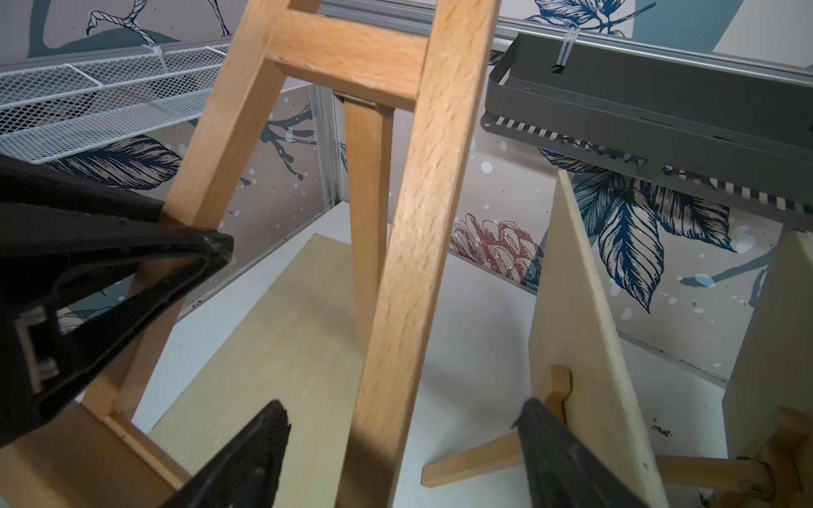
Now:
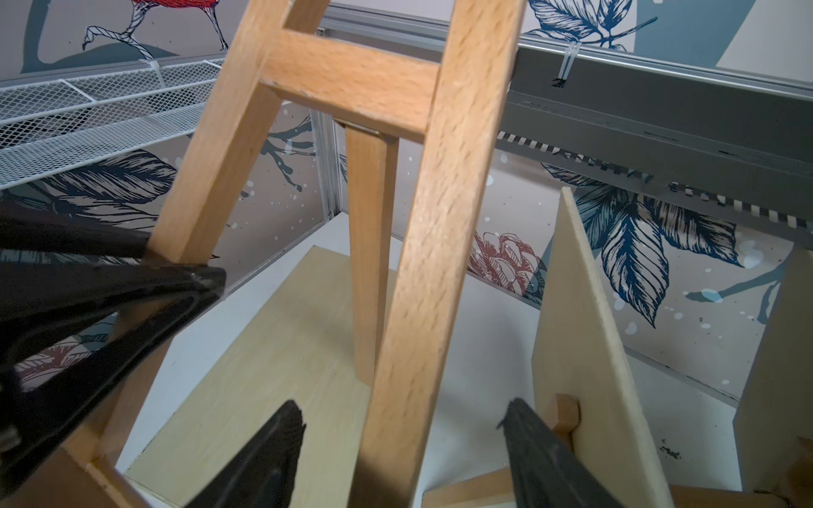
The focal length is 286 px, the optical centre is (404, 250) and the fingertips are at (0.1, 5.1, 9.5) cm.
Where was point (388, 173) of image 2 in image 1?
[384, 146]
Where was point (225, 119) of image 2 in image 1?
[234, 92]
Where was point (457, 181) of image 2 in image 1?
[444, 139]
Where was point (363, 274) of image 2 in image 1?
[363, 256]
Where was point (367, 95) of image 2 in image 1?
[364, 67]
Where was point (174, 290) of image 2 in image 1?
[188, 250]
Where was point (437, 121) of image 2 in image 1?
[426, 87]
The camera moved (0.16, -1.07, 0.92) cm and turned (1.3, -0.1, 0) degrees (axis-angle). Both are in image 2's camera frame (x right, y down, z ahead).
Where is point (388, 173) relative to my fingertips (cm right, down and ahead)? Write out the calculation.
Match in image 1: (384, 146)
Lens distortion: small, but non-square pixels can throw off triangulation
Depth by eye ≈ 12.1 cm
Right of the camera ≈ -0.7 cm
Down from the camera ≈ -3.1 cm
Offset = (right, down, depth) - fingertips = (-0.7, -3.1, 12.1) - (0.1, 5.1, 9.5) = (-0.8, -8.2, 2.6) cm
If I closed now, would that point be between the fingertips? no
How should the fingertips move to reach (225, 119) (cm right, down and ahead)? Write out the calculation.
Match in image 1: (234, 92)
Lens distortion: small
With the camera's turn undone = (234, 92) rotated by (-1.3, 0.1, 0) degrees = (237, 101)
Disparity in y = 101 - 119 = -18 px
Pixels from centre = 101 - 250 = -149 px
Depth = (focal length × move down - pixels from centre × move ahead) / disparity = (286 × (-1.07) - (-149) × 0.92) / (-18) = (-306.02 - (-137.08)) / (-18) = -168.94 / (-18) = 9.4 cm
Right of the camera ≈ -5.9 cm
Down from the camera ≈ -4.1 cm
Offset = (right, down, depth) - fingertips = (-5.9, -4.1, 9.4) - (0.1, 5.1, 9.5) = (-6.0, -9.2, -0.1) cm
If I closed now, would that point be between the fingertips? no
